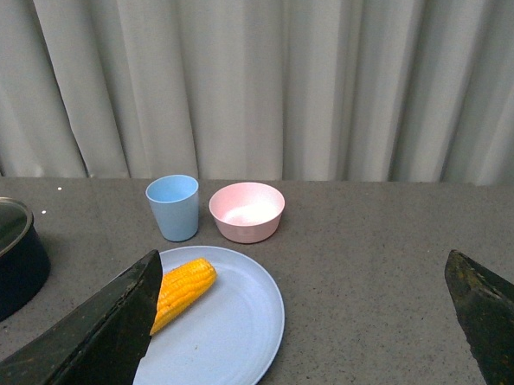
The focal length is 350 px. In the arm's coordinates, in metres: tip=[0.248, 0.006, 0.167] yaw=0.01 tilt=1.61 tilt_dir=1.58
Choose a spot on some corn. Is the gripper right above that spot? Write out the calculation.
Corn: at (182, 291)
Where the gripper would land: below the image
Error right in the image: about -0.115 m
Error up in the image: about 0.213 m
Image right, in the arm's axes = (cos(yaw), sin(yaw)) = (cos(0.01), sin(0.01)) = (1.000, 0.010)
Image up, in the arm's axes = (-sin(yaw), cos(yaw)) = (-0.010, 1.000)
Move = error right * image right + error up * image up = -0.115 * (1.000, 0.010) + 0.213 * (-0.010, 1.000) = (-0.117, 0.212) m
Goal = tip + move = (0.248, 0.006) + (-0.117, 0.212) = (0.131, 0.218) m
Length of the move = sqrt((-0.117)^2 + 0.212^2) = 0.242 m
Lined up (within 0.02 m)? 0.242 >= 0.02, so no
